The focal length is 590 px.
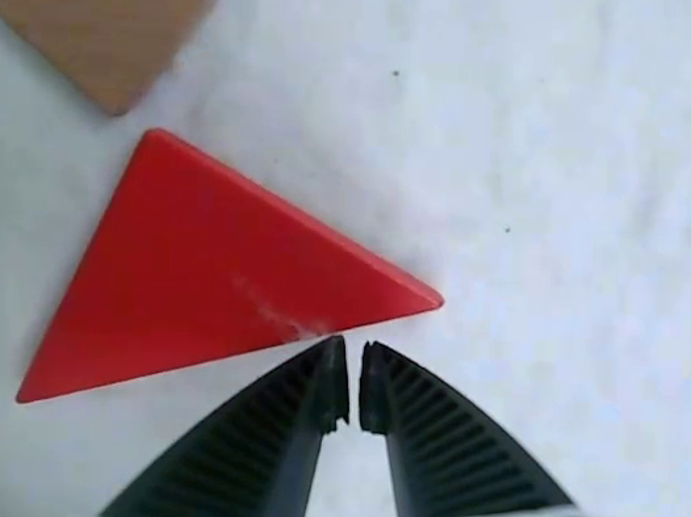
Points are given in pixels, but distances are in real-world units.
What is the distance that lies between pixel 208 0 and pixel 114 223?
5.1cm

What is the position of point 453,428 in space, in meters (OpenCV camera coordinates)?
(0.018, 0.029, 0.101)

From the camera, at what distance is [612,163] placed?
0.446 ft

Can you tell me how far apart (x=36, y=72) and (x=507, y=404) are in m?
0.134

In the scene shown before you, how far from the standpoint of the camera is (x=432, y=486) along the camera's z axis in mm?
89

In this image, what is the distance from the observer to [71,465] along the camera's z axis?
0.504 feet

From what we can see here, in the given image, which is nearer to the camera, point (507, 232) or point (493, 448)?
point (493, 448)

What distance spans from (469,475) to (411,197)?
0.066 metres

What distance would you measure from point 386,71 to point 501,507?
90 mm

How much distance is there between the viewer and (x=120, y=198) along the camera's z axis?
13.2 centimetres

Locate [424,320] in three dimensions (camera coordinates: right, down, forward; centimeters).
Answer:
(1.9, 1.5, 14.4)

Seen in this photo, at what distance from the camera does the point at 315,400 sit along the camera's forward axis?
0.113 meters

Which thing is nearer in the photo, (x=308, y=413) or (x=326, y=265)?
(x=308, y=413)

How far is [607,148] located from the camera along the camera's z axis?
0.135m

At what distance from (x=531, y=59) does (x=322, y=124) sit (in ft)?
0.155

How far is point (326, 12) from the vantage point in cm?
12.7

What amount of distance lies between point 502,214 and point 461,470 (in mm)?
66

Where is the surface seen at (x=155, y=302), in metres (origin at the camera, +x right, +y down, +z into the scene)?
(-0.041, 0.009, 0.129)

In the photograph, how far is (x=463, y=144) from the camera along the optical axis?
0.135 meters

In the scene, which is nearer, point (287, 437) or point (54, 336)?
point (287, 437)

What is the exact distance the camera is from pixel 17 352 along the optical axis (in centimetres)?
14.6
